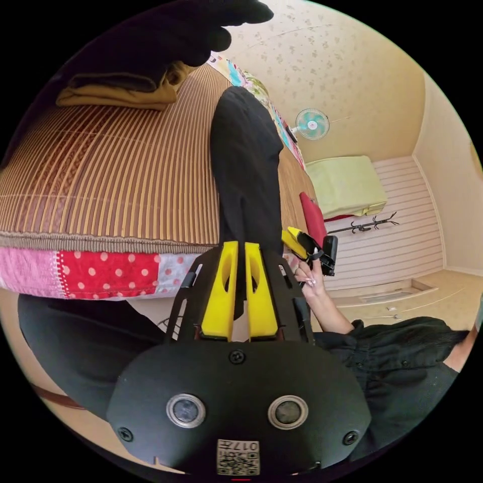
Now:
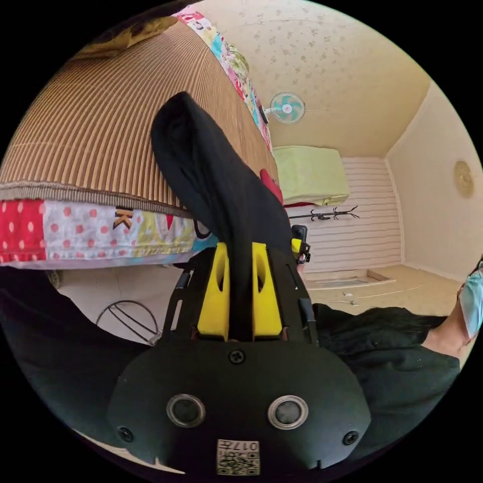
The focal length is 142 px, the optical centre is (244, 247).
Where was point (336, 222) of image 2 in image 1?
[377, 232]
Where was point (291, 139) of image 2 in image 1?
[321, 153]
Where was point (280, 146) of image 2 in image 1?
[312, 161]
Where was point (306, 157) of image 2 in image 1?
[339, 169]
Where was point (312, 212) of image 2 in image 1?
[352, 224]
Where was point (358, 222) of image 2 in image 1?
[398, 229]
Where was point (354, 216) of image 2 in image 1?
[394, 223]
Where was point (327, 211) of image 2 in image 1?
[367, 221]
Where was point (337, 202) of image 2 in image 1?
[376, 211]
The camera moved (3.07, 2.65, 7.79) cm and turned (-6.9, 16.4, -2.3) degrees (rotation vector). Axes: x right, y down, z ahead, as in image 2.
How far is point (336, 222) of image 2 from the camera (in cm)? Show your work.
Match in image 1: (377, 232)
Lens distortion: too large to triangulate
Estimated depth ≈ 230.1 cm
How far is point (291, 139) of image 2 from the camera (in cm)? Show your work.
Match in image 1: (321, 153)
Lens distortion: too large to triangulate
Estimated depth ≈ 179.7 cm
